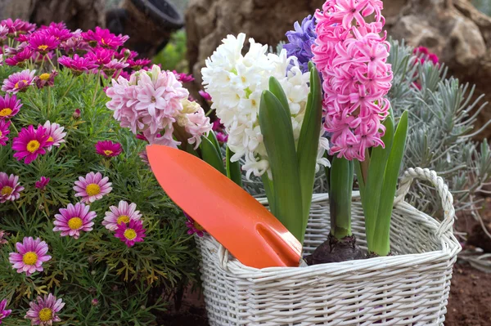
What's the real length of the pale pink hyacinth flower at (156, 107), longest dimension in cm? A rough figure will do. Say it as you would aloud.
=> ten centimetres
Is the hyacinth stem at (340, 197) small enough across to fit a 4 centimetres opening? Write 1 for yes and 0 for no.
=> 1
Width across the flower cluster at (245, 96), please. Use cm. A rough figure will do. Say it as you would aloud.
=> nine centimetres
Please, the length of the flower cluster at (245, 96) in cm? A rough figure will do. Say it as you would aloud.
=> thirteen centimetres
